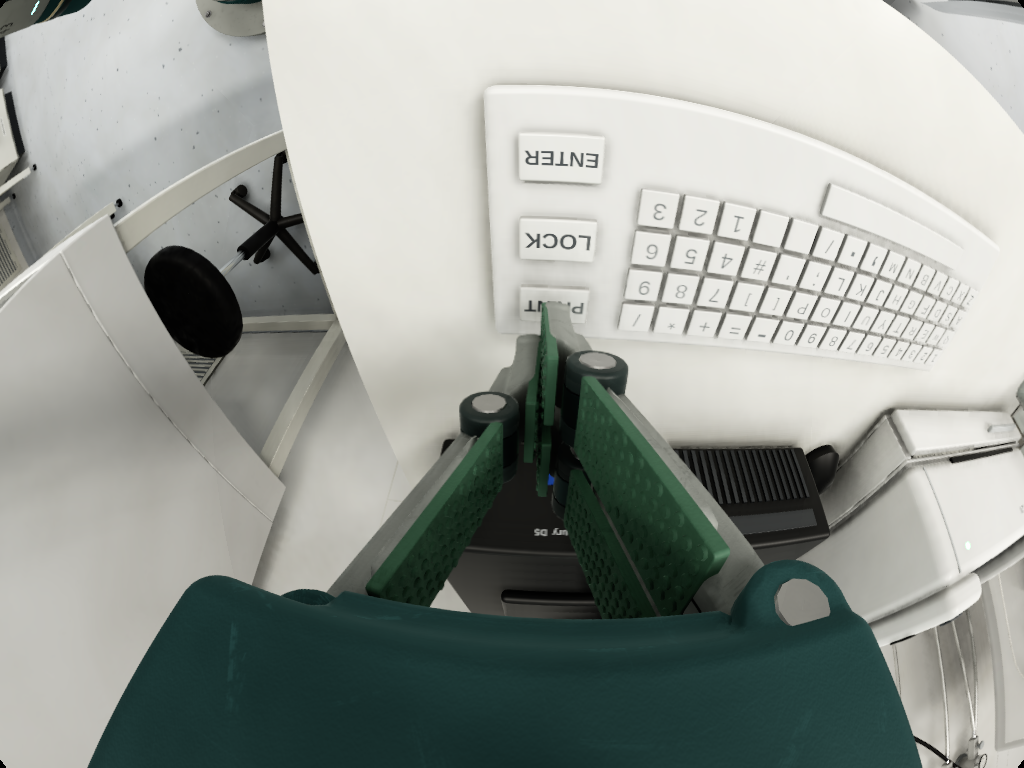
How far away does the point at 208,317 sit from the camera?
2.236 feet

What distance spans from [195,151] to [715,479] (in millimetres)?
1664

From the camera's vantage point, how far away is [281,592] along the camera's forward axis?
67.5 centimetres

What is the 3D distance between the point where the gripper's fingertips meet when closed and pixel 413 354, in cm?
11.1

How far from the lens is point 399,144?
0.151 meters

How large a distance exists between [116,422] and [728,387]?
74.0 cm

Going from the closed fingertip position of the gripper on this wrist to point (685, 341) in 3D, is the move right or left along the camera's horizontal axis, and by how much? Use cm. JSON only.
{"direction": "right", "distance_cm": 8.9}

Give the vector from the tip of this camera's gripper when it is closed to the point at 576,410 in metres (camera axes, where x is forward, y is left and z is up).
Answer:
(-0.061, -0.006, -0.011)

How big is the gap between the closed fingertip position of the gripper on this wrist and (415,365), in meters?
0.116

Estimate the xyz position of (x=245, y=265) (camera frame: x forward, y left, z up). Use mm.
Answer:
(1208, 1054, 468)

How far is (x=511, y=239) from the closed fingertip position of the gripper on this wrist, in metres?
0.067

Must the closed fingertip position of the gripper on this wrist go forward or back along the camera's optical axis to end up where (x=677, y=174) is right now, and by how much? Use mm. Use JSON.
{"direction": "back", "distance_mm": 35}

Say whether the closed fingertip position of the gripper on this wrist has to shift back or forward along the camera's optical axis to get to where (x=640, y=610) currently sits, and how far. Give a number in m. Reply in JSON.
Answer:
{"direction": "back", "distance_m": 0.100}

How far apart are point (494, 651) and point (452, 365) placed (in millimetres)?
227

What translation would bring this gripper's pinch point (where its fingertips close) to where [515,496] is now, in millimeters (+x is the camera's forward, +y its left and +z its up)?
(96, 11, -85)

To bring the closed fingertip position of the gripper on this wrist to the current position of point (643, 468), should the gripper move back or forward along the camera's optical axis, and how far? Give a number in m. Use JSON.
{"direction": "back", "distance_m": 0.101}

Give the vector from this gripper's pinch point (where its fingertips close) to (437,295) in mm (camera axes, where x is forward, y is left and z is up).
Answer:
(40, 56, 48)

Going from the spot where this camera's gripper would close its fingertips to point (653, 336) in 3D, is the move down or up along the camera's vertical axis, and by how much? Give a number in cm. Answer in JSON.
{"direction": "up", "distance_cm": 2.4}

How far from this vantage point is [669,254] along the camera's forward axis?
17.0 centimetres

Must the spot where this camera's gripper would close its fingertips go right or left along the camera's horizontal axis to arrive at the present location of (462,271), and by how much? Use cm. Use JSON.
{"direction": "left", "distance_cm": 4.0}
